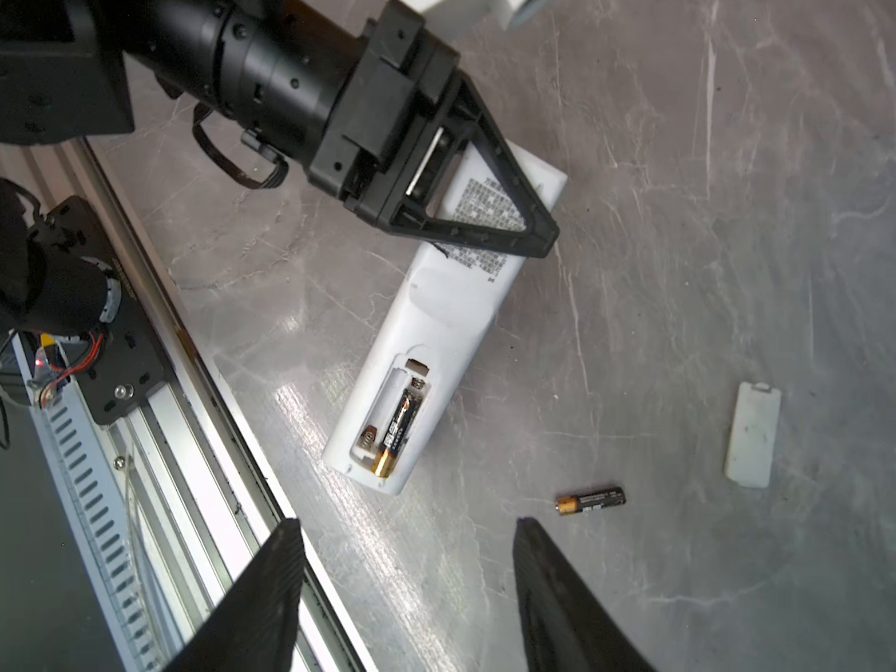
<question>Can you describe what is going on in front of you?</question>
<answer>A black robot arm with an open-framed gripper is over a white remote control lying face down on a grey marbled surface. The remote's battery compartment is open, and a battery and a small white cover lie to its right. Metal rails and some wiring are visible on the left.</answer>
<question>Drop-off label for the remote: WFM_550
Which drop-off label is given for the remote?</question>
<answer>WFM_550</answer>
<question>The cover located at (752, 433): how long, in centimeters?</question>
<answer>6.3 cm</answer>
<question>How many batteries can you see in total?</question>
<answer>I can see two batteries.</answer>
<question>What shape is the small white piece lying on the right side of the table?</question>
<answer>It is a flat, elongated rectangle.</answer>
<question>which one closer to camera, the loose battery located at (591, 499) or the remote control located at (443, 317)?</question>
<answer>the remote control</answer>
